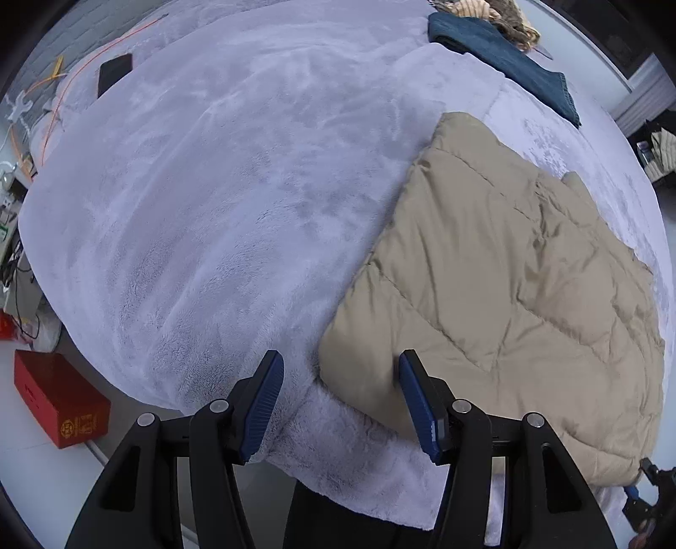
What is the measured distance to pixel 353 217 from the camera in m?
0.190

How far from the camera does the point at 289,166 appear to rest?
193 mm

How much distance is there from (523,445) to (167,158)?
0.966 feet

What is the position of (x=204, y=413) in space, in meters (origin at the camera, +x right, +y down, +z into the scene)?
(-0.043, 0.040, 0.068)

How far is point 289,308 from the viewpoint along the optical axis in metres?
0.166

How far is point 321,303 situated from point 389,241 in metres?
0.058

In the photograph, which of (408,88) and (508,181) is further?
(408,88)

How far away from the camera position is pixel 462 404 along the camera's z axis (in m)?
0.074

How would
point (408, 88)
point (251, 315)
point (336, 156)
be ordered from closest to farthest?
1. point (251, 315)
2. point (336, 156)
3. point (408, 88)

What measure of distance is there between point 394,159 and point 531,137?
1.033 feet

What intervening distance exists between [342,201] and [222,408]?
0.165m

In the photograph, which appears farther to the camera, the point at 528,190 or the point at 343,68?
the point at 343,68

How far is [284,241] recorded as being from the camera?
0.579 ft

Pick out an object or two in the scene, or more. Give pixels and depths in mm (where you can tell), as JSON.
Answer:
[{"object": "black phone", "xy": [113, 74]}, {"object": "pale lilac fleece bed cover", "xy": [219, 190], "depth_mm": 178}, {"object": "tan quilted puffer garment", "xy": [499, 278]}, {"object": "red box", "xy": [60, 400]}]

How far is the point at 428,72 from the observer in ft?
0.863

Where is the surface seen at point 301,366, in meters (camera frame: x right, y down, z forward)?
(-0.024, 0.049, 0.159)

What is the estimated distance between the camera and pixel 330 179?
0.196 metres

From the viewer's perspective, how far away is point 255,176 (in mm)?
185
